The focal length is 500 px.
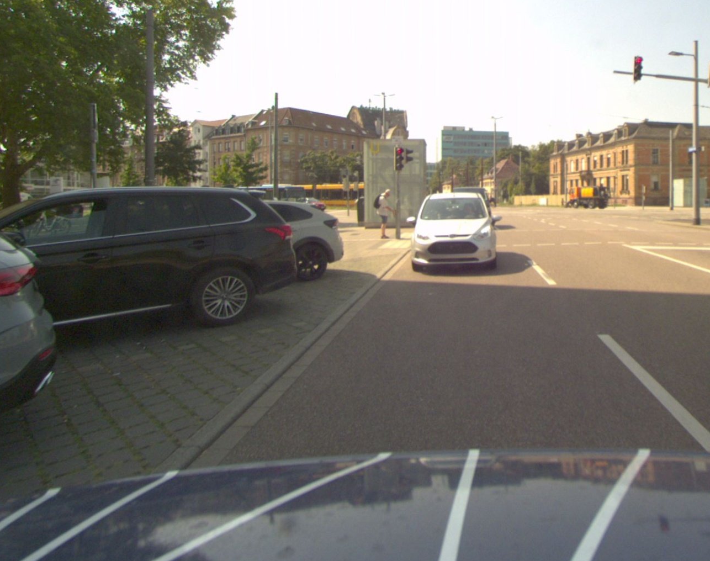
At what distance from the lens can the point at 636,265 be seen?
9.88 metres

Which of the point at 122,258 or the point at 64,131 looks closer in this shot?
the point at 122,258

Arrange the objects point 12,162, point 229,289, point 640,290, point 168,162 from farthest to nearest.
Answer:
point 12,162, point 168,162, point 640,290, point 229,289

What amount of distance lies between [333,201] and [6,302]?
6807 cm

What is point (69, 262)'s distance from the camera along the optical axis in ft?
19.1

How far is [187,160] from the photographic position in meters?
29.2

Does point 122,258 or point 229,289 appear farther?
point 229,289

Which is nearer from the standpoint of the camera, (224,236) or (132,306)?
(132,306)

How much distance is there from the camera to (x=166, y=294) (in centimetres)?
620

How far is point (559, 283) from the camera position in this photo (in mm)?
8472

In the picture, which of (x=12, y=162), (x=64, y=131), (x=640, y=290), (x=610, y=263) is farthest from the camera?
(x=12, y=162)

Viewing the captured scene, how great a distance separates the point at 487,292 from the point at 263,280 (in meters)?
3.58

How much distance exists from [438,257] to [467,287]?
76 cm

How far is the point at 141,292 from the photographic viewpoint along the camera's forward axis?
607 centimetres

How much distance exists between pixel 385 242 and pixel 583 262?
8.17 meters

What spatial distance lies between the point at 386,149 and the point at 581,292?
17.0 metres

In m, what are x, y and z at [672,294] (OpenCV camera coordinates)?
(4.90, 0.28, 6.98)

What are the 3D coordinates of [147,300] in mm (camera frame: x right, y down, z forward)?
(-2091, 146, 6190)

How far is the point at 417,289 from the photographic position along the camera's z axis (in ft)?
29.6

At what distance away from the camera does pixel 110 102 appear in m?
27.2

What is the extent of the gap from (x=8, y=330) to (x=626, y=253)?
12.0m

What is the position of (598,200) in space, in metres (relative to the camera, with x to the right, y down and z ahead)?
(32.42, -10.17, 60.85)

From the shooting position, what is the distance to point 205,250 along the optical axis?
626 centimetres
